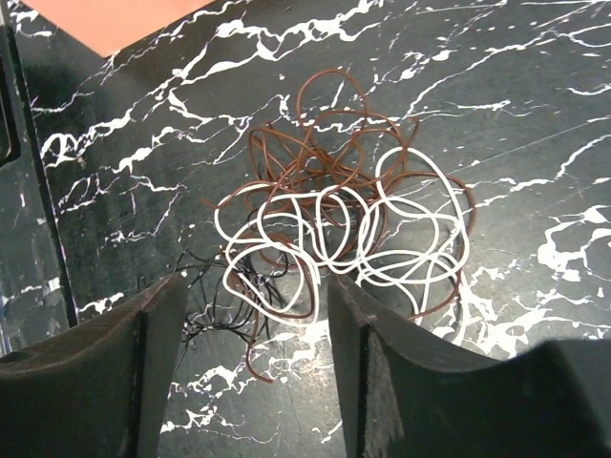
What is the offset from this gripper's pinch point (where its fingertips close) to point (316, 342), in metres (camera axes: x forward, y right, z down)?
(0.110, 0.025, 0.051)

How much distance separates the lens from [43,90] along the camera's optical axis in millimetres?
330

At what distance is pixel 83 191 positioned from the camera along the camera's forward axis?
1.018 feet

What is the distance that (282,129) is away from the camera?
27.7cm

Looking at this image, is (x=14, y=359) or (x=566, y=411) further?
(x=14, y=359)

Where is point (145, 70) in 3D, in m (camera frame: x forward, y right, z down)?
(0.307, -0.122, -0.121)

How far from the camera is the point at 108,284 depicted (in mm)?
297

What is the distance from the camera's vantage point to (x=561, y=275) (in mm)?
232

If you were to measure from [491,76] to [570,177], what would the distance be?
0.07 metres

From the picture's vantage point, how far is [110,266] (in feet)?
0.98

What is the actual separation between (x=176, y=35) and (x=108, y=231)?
0.510ft

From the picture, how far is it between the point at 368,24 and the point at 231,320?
0.21m

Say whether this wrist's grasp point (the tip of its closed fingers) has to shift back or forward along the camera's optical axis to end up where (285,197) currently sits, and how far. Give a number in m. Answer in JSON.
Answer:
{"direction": "forward", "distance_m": 0.116}

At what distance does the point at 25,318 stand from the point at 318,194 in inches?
10.11

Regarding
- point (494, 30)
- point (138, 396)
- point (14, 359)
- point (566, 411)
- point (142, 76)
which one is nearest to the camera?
point (566, 411)

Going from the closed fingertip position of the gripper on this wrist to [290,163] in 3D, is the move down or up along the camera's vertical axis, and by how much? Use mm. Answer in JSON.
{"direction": "up", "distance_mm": 62}

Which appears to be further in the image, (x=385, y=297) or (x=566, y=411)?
(x=385, y=297)

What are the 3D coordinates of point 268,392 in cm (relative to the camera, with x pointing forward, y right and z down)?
(26.2, -2.4, 10.5)

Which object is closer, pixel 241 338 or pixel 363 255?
pixel 363 255

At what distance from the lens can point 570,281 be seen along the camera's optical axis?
0.757 ft

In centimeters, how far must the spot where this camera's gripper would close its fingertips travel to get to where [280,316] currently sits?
12.2

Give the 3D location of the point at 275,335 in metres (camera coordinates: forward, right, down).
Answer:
(0.265, -0.020, 0.068)

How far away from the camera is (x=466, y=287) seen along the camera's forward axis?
0.24 m

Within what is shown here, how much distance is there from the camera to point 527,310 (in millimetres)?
234

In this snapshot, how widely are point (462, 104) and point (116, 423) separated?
24.4 cm

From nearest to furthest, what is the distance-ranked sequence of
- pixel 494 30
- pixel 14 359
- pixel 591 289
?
pixel 14 359 → pixel 591 289 → pixel 494 30
